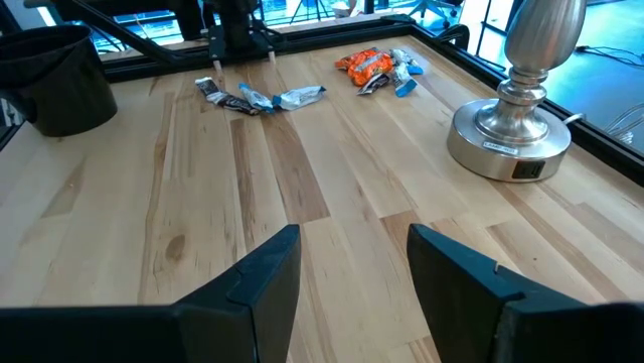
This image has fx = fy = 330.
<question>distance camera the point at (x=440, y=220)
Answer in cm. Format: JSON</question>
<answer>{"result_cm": 32.1}</answer>
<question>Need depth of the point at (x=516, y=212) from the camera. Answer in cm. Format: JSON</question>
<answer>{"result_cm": 32.4}</answer>
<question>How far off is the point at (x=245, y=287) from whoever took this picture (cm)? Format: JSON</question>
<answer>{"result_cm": 6.4}</answer>
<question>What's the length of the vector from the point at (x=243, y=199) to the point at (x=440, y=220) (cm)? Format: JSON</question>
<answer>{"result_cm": 20.8}</answer>
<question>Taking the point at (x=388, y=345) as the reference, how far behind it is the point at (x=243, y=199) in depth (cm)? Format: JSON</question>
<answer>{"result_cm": 12.1}</answer>
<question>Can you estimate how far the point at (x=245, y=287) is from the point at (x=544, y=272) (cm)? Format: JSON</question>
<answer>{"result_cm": 29.3}</answer>
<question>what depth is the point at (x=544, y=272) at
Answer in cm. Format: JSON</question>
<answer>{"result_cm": 27.2}</answer>
